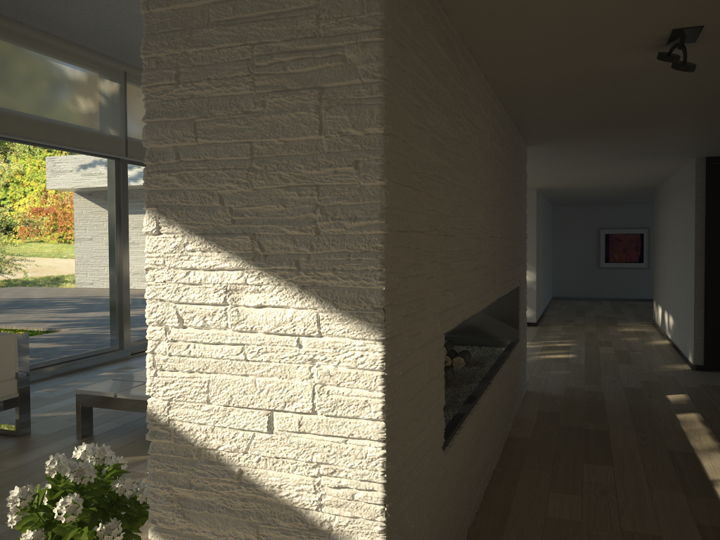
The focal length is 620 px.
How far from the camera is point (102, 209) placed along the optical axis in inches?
245

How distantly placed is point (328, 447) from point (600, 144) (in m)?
4.12

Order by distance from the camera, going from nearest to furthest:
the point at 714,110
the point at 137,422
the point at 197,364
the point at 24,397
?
the point at 197,364 < the point at 714,110 < the point at 24,397 < the point at 137,422

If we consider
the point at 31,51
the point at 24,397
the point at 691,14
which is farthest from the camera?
the point at 31,51

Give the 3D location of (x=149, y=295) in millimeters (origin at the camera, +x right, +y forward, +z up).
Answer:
(-577, 1709, -92)

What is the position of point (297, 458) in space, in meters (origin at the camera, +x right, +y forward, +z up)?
(-0.16, 1.56, -0.49)

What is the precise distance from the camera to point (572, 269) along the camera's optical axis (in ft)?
42.4

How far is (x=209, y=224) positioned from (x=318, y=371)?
480 millimetres

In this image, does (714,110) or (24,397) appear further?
(24,397)

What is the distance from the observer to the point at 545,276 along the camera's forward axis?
35.3 feet

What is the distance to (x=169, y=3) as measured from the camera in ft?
5.44

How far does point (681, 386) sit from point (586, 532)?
122 inches

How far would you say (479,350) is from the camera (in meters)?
4.40

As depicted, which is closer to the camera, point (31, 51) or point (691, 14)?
point (691, 14)

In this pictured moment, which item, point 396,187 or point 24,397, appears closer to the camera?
point 396,187

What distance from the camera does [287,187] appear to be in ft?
5.14

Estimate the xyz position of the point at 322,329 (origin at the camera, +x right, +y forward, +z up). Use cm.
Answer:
(-9, 154, -17)

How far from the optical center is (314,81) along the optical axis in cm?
153

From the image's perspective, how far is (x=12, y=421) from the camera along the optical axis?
13.8 feet

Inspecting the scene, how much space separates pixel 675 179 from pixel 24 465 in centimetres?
675

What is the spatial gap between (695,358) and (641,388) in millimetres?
1056

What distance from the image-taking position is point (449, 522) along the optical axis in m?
2.16

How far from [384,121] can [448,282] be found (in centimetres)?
81
